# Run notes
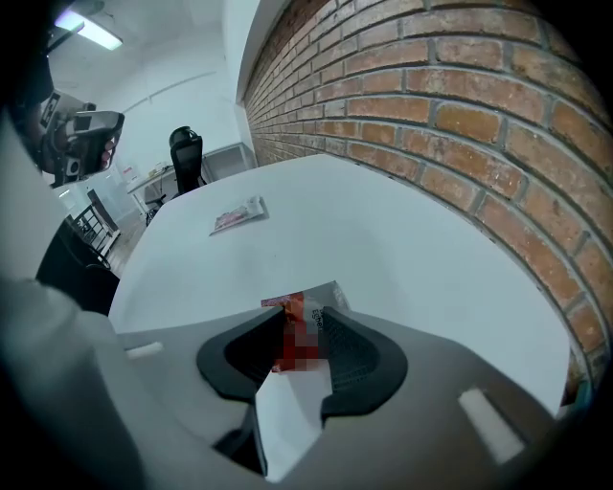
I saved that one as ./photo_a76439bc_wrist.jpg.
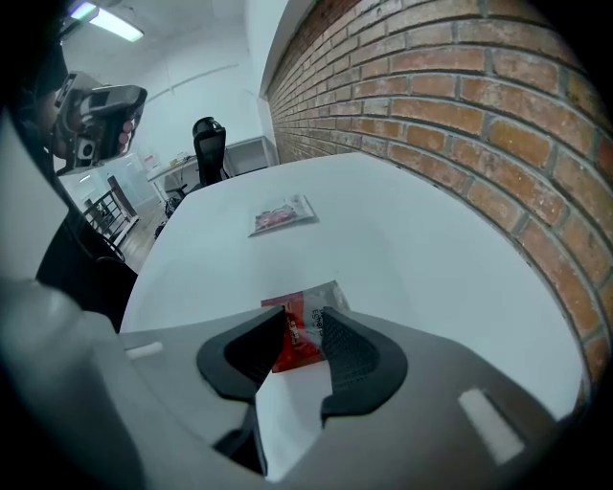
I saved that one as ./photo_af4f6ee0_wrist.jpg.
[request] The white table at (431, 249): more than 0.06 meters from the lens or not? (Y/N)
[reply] Y
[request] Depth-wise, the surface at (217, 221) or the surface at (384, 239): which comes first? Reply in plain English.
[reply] Closer: the surface at (384, 239)
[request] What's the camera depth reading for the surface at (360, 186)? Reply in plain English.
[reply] Close to 0.254 meters.
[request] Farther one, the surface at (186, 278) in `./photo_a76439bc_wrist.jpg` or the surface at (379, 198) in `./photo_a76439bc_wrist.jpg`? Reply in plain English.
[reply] The surface at (379, 198) in `./photo_a76439bc_wrist.jpg` is the more distant one.
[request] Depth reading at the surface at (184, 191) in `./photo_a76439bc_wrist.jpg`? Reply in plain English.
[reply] The surface at (184, 191) in `./photo_a76439bc_wrist.jpg` sits about 0.988 meters away.
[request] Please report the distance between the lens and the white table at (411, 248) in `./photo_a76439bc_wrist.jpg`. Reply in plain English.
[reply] Approximately 0.141 meters.
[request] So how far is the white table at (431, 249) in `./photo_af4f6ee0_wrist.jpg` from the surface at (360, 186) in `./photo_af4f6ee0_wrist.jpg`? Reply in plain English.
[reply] My estimate is 0.172 meters.
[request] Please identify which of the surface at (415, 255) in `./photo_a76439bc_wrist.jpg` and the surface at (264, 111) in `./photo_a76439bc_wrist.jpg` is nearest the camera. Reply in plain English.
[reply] The surface at (415, 255) in `./photo_a76439bc_wrist.jpg`, I think.
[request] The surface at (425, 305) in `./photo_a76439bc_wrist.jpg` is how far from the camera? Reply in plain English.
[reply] It's roughly 0.096 meters from the lens.
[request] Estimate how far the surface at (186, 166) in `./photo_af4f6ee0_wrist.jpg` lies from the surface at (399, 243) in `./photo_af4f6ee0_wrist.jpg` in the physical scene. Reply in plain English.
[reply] Around 3.108 meters, point to point.
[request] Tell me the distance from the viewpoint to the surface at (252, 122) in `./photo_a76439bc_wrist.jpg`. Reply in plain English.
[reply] About 1.495 meters.
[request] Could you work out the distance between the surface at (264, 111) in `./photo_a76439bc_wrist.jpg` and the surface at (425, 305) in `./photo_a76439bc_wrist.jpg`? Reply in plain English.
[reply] 1.503 meters
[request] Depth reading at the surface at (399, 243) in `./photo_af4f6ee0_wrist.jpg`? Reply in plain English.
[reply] I'd estimate 0.146 meters.
